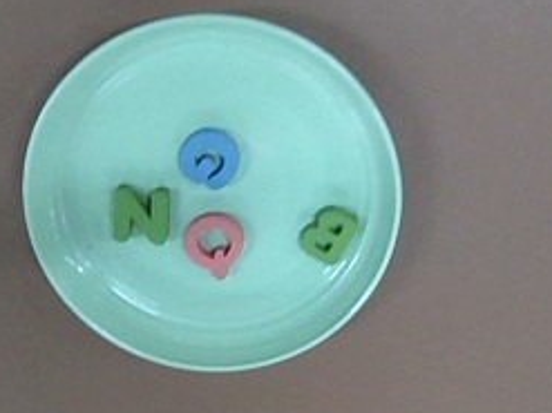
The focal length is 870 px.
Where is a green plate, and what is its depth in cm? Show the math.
Position in the image: (126, 161)
Endpoints: (25, 193), (401, 193)
Apparent size = 401 - 25 = 376 px
Real size ≈ 19.7 cm
Distance = focal length * real size / apparent size = 870 * 19.7 / 376 = 45.6 cm
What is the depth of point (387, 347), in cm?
51.9
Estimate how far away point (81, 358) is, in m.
0.52
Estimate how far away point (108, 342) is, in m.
0.51
